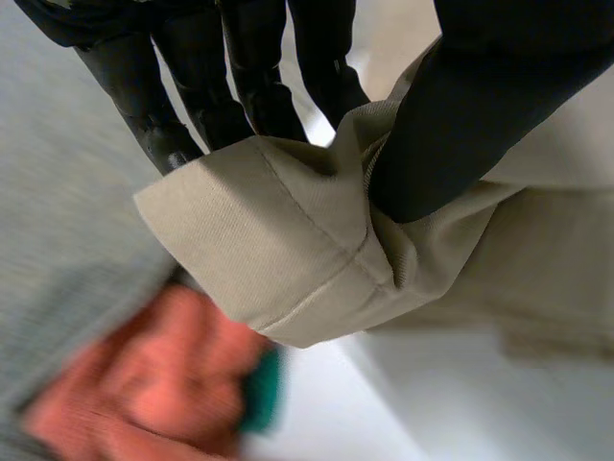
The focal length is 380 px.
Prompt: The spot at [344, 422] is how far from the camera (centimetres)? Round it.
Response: about 22 cm

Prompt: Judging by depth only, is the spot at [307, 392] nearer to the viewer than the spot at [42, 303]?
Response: yes

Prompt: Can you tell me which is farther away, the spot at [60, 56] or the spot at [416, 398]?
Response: the spot at [60, 56]

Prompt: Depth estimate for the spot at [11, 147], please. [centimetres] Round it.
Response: about 50 cm

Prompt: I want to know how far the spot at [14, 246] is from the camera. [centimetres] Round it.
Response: about 53 cm

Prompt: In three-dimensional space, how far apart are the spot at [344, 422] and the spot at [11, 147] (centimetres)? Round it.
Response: about 55 cm

